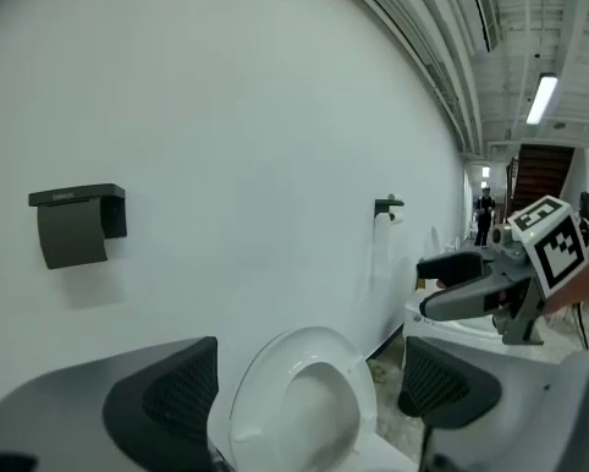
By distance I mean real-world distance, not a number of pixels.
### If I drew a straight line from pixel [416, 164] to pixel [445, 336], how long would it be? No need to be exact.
approximately 126 centimeters

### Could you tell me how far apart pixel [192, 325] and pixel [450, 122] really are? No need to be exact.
approximately 400 centimeters

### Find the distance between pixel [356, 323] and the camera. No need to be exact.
approximately 88 centimeters

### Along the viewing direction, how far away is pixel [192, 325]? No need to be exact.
approximately 43 centimeters

